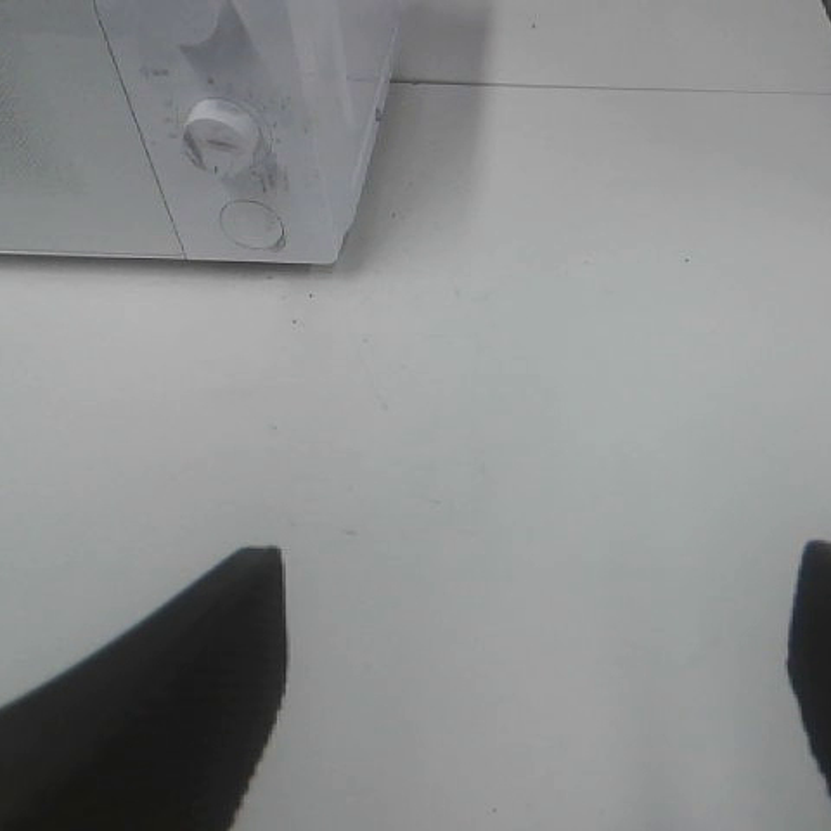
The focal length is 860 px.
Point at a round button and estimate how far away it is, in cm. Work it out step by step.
Position in the image: (250, 224)
Edge pixels: (222, 225), (283, 225)
Size in pixels = 283 - 222 = 61 px
Actual size ≈ 3.6 cm
Depth = focal length × actual size / size in pixels = 860 × 3.6 / 61 = 50.8 cm
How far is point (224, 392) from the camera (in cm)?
48.2
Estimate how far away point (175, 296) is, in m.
0.534
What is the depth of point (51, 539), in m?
0.418
